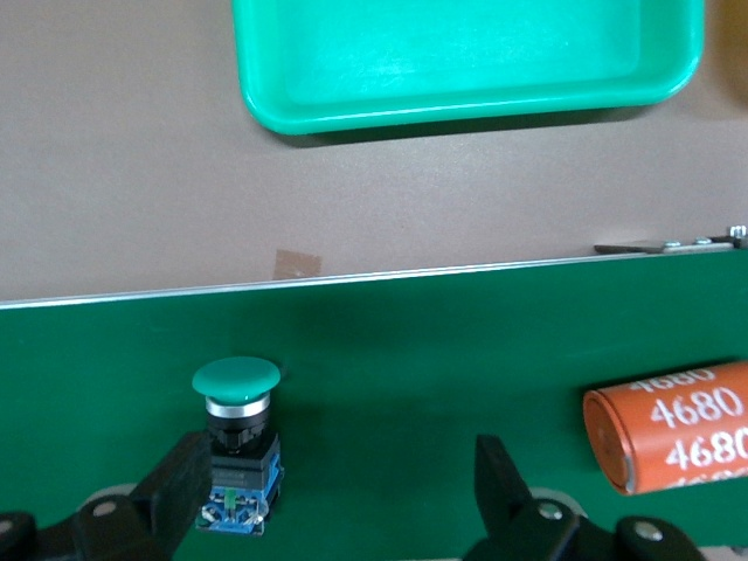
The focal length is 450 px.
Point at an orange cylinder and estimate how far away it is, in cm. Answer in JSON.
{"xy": [672, 427], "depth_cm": 18.4}
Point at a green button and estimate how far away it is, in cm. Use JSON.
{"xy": [236, 438], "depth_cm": 20.2}
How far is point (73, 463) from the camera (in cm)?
23.4
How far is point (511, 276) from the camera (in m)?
0.213
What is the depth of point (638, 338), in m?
0.214
